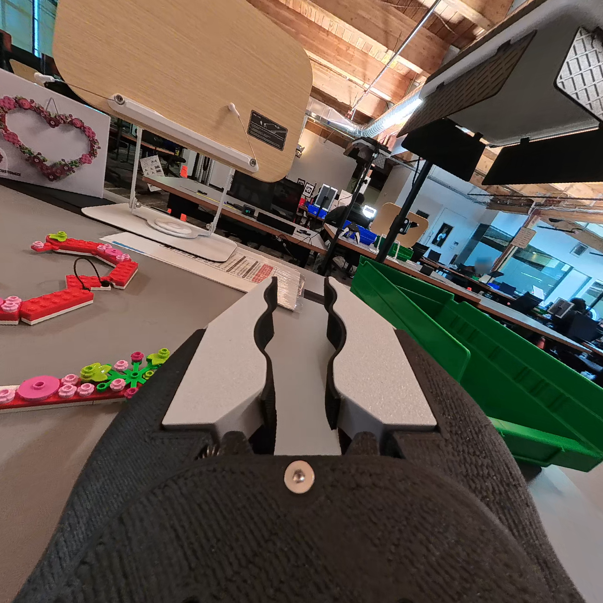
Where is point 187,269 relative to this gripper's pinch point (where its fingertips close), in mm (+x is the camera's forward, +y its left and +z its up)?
(204, 161, 32)

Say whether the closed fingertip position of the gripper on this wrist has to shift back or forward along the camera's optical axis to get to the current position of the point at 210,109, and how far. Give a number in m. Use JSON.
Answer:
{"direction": "forward", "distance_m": 0.251}

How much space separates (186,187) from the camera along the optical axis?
5.447 ft

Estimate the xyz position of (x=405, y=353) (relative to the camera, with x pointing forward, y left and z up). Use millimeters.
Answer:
(84, -35, -17)

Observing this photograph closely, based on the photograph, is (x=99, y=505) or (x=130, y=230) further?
(x=130, y=230)

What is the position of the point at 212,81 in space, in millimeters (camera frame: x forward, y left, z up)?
(397, 140, 345)

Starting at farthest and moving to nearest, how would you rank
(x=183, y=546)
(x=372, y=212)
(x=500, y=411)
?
1. (x=372, y=212)
2. (x=500, y=411)
3. (x=183, y=546)

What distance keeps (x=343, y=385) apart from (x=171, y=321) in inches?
8.80

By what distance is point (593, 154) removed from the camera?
358 mm

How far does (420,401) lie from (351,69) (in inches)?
242.65

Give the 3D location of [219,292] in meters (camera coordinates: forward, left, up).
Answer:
(0.339, 0.111, 0.012)

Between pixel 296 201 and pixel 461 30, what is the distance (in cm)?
295.0

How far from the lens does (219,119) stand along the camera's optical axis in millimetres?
412

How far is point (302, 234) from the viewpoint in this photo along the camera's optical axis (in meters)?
1.911

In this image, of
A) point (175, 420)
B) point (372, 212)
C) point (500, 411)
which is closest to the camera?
point (175, 420)

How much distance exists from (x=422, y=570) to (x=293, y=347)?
0.842 feet

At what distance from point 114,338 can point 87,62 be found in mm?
388

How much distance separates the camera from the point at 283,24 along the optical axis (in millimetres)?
4268

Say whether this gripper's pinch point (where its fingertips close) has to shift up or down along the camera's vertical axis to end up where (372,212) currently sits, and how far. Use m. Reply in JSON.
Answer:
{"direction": "up", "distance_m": 1.406}

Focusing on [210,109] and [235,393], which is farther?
[210,109]

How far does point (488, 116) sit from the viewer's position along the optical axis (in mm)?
440

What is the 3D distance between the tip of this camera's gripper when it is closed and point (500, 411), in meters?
0.363

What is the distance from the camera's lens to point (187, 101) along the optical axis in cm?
38.8

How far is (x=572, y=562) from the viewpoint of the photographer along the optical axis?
19.0 cm

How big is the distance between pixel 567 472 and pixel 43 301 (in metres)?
0.551

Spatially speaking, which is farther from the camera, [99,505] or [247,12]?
[247,12]

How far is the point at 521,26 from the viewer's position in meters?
0.278
